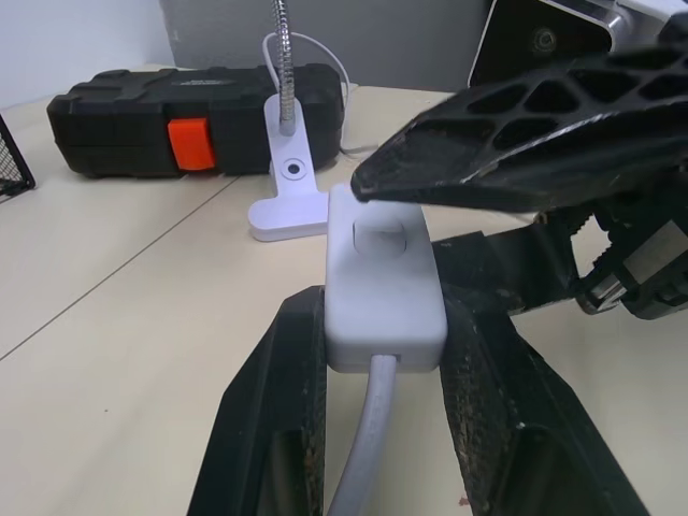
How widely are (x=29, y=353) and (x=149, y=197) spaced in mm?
165

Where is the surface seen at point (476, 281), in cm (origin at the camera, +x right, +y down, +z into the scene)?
(4.2, 0.7, 13.4)

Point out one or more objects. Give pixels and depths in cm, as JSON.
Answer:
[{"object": "small white oblong plastic switch", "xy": [378, 275], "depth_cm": 8.6}]

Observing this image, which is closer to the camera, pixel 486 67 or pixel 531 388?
pixel 531 388

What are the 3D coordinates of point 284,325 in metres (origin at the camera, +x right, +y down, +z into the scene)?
(-0.011, 0.012, 0.078)

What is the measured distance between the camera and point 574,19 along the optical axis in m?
0.114

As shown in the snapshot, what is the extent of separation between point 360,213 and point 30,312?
24.0 centimetres

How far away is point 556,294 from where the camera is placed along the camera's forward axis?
13.4 cm

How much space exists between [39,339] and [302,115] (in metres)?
0.221

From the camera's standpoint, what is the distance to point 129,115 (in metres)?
0.333

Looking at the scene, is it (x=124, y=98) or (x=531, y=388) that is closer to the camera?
(x=531, y=388)

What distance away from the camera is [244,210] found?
32.9 centimetres

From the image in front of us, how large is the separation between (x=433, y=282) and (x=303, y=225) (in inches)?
8.20

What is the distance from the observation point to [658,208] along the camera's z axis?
0.104 m

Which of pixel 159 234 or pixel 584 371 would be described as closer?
pixel 584 371

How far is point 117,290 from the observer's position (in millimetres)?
256

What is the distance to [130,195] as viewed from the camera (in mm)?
354

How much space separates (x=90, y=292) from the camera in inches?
10.08
